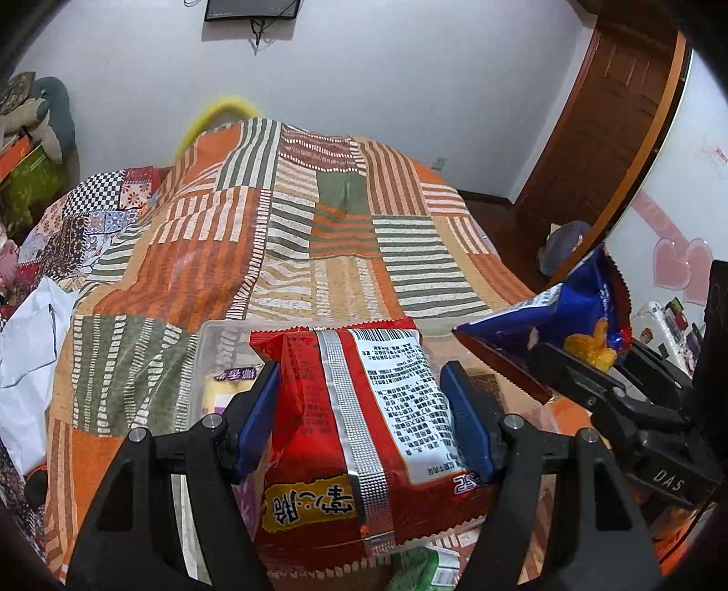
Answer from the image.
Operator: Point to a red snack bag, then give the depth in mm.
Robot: (364, 437), 80mm
